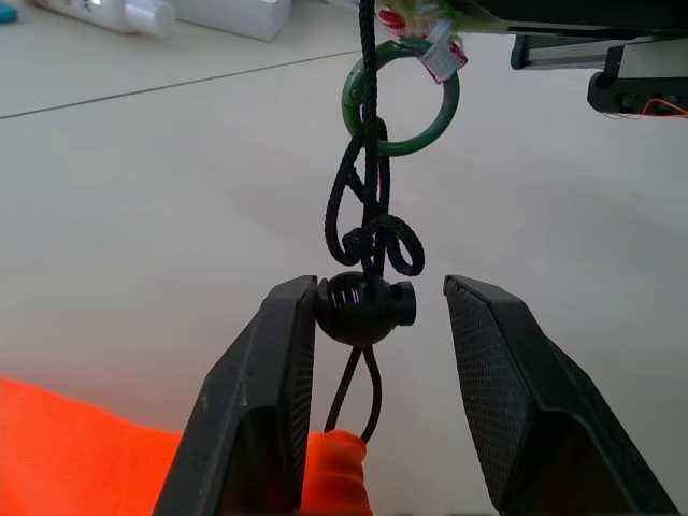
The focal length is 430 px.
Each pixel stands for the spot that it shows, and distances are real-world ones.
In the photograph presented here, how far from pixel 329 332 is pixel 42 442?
0.079 m

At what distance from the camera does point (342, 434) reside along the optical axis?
0.096 meters

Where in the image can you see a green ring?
[403, 106]

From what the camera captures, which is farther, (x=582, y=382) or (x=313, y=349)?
(x=313, y=349)

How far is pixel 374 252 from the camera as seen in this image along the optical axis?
0.102 m

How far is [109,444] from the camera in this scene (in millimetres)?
108

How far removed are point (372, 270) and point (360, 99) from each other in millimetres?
40

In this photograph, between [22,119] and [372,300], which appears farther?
[22,119]

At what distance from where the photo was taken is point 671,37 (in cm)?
8.8

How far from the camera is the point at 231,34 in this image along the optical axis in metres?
0.389

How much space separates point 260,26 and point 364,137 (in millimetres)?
350

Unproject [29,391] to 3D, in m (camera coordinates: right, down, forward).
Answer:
(-0.087, 0.037, 0.118)

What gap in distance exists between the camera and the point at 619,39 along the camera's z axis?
0.307ft

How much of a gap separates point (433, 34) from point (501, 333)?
0.194 feet

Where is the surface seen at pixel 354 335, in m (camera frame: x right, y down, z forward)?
(0.003, 0.018, 0.101)

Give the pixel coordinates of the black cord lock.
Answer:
(366, 309)

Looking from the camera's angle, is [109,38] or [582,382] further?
[109,38]

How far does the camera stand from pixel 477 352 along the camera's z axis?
0.276 feet

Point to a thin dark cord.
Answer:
(362,194)

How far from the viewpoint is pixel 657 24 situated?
8.2 cm
